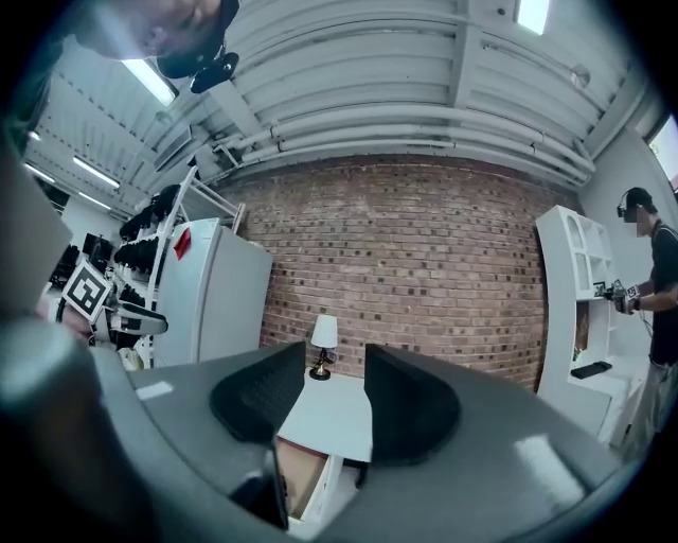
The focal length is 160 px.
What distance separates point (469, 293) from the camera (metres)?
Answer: 0.830m
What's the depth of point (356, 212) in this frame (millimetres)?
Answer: 1145mm
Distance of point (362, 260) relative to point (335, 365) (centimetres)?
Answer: 70.9cm
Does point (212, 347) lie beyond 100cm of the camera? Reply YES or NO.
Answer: NO
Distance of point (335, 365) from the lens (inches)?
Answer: 36.6in
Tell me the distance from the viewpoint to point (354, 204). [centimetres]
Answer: 116.7cm
